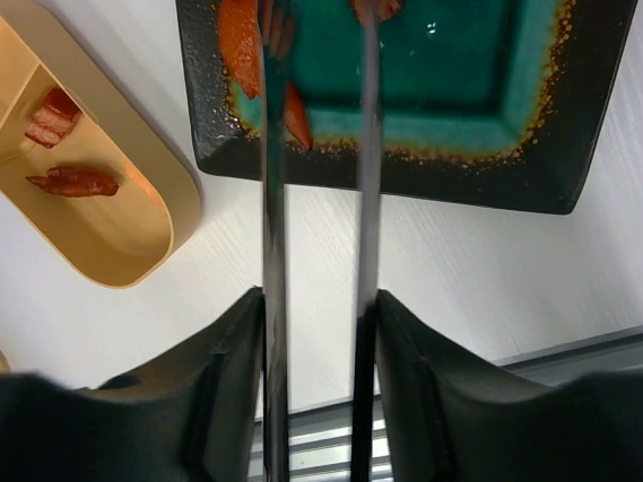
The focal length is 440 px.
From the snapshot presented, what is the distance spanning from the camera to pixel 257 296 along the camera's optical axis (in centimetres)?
13.3

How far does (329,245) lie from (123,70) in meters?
0.168

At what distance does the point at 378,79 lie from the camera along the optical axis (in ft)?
0.735

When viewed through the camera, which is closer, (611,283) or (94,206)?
(611,283)

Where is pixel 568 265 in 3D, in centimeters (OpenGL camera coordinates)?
(14.3, -1.4, -25.3)

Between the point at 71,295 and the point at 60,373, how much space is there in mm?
112

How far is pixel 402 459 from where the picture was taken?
8.7 centimetres

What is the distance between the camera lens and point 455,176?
225mm

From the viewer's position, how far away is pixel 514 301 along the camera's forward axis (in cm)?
27.3

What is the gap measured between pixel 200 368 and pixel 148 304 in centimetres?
30.4

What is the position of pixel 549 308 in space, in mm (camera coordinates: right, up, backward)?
(140, -41, -268)

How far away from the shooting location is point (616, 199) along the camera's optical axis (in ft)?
0.756

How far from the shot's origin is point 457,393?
6.2 cm

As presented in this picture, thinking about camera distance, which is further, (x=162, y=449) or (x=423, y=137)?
(x=423, y=137)

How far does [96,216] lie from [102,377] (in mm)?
184

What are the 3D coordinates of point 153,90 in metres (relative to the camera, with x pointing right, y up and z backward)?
(-0.104, 0.093, -0.273)

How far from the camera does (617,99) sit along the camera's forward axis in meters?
0.210

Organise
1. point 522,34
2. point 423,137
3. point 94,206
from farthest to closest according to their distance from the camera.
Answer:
1. point 94,206
2. point 423,137
3. point 522,34

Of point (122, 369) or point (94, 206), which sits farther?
point (122, 369)

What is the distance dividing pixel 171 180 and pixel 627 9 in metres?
0.240

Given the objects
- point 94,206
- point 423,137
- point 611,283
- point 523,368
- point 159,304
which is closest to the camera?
point 423,137

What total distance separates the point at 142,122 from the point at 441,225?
0.636 ft

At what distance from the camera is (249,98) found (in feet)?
0.799
